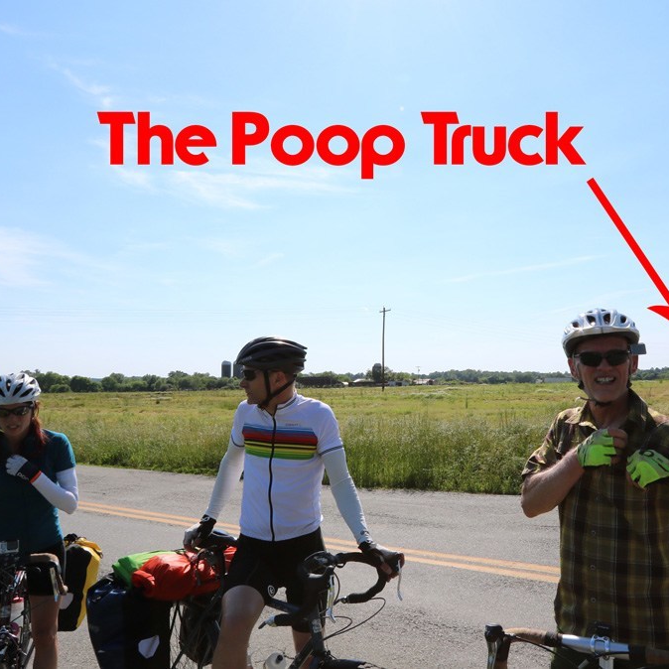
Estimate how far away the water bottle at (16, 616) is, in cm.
321.7
